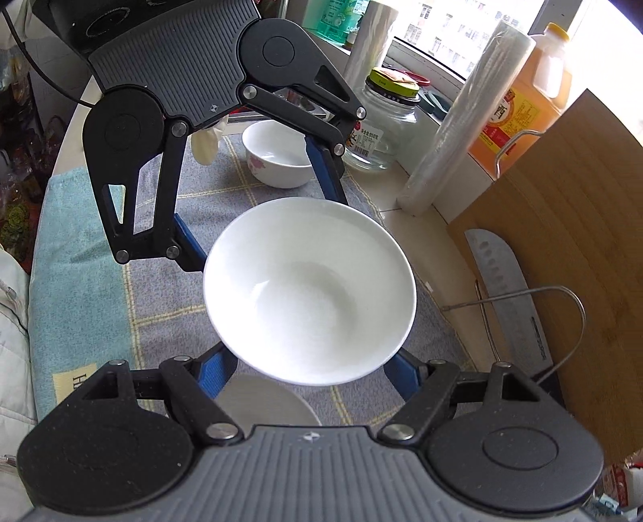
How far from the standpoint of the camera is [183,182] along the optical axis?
0.334m

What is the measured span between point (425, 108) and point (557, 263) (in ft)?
1.004

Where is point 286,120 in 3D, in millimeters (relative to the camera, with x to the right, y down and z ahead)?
(-13, -80, 140)

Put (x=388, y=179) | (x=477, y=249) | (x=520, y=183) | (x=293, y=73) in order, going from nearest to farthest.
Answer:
(x=293, y=73) → (x=520, y=183) → (x=477, y=249) → (x=388, y=179)

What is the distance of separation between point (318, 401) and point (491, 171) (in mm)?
355

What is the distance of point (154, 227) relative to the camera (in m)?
0.132

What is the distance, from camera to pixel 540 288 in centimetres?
21.7

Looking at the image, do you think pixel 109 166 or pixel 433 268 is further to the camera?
pixel 433 268

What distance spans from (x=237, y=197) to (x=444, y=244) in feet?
0.930

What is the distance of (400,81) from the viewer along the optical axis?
0.327 metres

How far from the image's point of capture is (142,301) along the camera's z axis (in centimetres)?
24.8

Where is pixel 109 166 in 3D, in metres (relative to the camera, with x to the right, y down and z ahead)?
(-0.093, -0.050, 0.108)

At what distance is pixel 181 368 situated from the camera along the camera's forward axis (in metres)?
0.089

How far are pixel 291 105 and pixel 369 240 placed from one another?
8.5cm

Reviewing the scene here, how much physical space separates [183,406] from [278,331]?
0.284ft

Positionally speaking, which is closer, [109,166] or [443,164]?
[109,166]

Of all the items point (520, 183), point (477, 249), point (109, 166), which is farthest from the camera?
point (477, 249)

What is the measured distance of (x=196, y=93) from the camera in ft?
0.372

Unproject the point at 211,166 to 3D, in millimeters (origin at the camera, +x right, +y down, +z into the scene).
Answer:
(-131, -142, 360)

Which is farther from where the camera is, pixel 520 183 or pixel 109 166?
pixel 520 183

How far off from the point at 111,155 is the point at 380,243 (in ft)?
0.475

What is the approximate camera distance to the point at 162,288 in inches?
10.27

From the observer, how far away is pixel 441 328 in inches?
12.10
